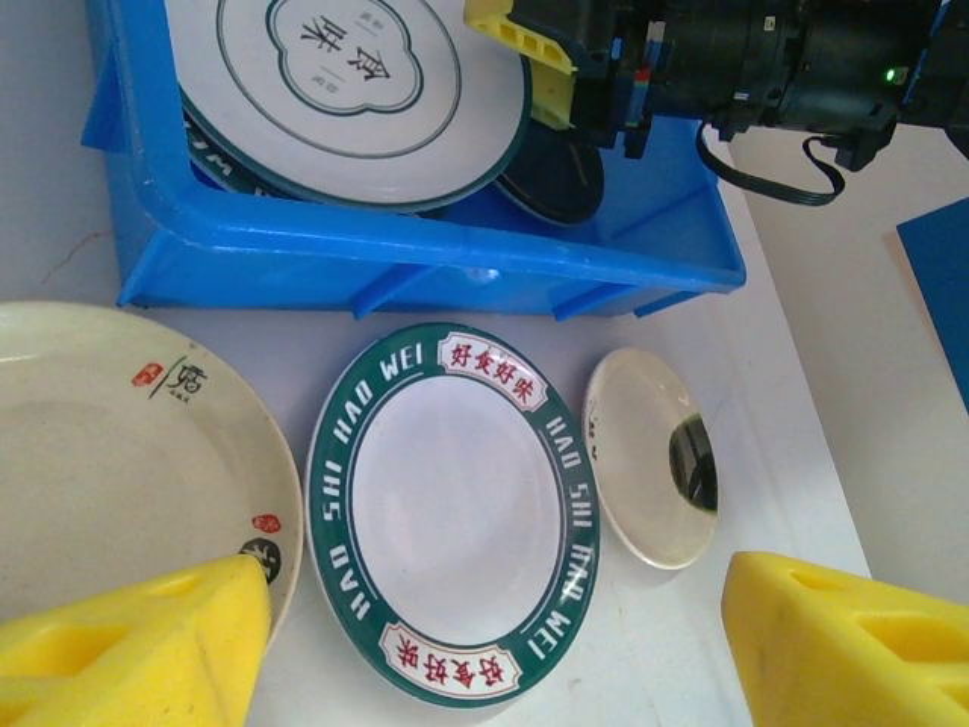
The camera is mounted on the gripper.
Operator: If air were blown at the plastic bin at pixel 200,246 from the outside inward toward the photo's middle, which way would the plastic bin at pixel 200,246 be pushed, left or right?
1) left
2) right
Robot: 2) right
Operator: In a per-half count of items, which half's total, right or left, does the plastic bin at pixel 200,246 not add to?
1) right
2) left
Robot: 1) right
